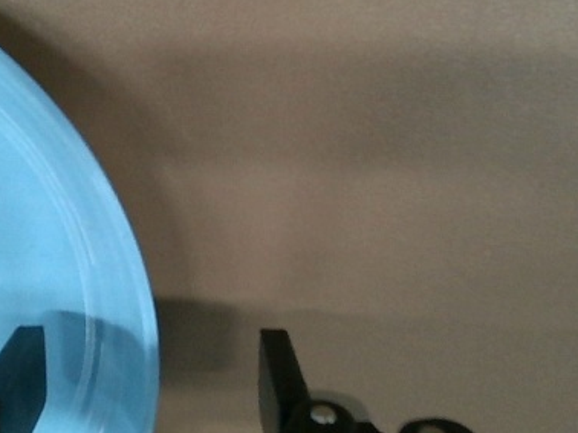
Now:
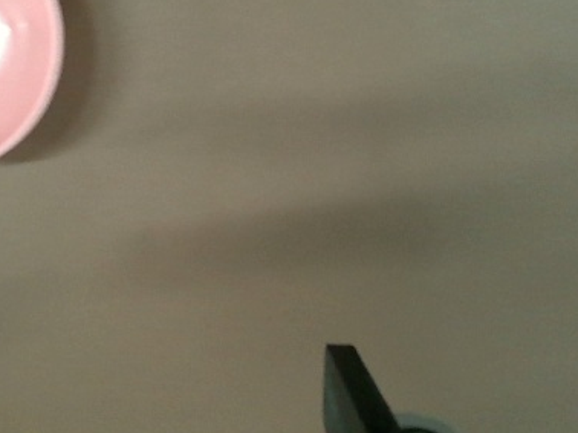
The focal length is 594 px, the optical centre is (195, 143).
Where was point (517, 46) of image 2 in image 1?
[188, 104]
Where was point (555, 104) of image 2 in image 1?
[252, 248]
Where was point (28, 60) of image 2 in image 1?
out of view
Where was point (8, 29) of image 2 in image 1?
out of view
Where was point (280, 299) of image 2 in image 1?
out of view
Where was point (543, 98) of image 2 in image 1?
[227, 230]
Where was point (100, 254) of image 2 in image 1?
out of view
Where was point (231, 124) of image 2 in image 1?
out of view
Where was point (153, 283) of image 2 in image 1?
out of view
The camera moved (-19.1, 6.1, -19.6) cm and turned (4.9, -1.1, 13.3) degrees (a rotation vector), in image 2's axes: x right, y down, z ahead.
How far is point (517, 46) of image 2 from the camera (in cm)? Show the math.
Match in image 1: (188, 104)
Lens distortion: small
Corrected for the turn = (188, 104) rotated by (-4.9, 1.1, -13.3) degrees = (196, 156)
Disparity in x = 196 - 517 = -321 px
Pixels from centre = 196 - 195 = 1 px
Depth = (focal length * move right - pixels from centre * move ahead) / disparity = (594 * (-19.1) - 1 * (-19.6)) / (-321) = (-11345.4 - (-19.6)) / (-321) = -11325.8 / (-321) = 35.3 cm
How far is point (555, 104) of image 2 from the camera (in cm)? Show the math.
Match in image 1: (252, 248)
Lens distortion: small
Corrected for the turn = (252, 248) rotated by (-4.9, 1.1, -13.3) degrees = (294, 283)
Disparity in x = 294 - 555 = -261 px
Pixels from centre = 294 - 195 = 99 px
Depth = (focal length * move right - pixels from centre * move ahead) / disparity = (594 * (-19.1) - 99 * (-19.6)) / (-261) = (-11345.4 - (-1940.4)) / (-261) = -9405 / (-261) = 36.0 cm
